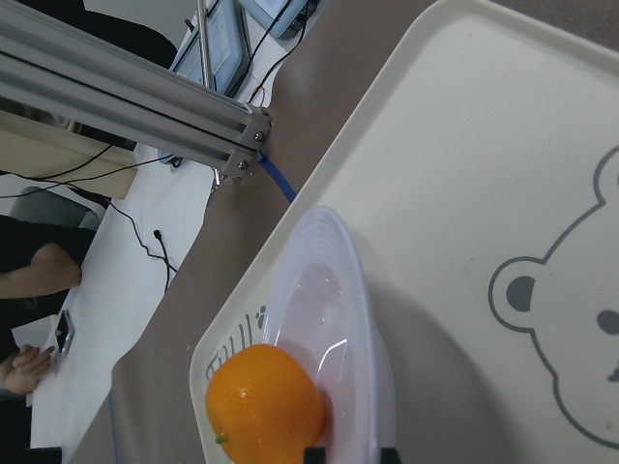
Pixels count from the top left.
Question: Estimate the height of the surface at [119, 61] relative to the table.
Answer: 14.3 cm

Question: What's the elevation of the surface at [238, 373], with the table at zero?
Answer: 9.7 cm

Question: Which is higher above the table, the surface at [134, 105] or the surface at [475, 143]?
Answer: The surface at [134, 105]

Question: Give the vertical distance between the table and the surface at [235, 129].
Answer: 3.3 cm

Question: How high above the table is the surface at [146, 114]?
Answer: 11.2 cm

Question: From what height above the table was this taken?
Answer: 21.3 cm

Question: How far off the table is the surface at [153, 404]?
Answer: 0.0 cm

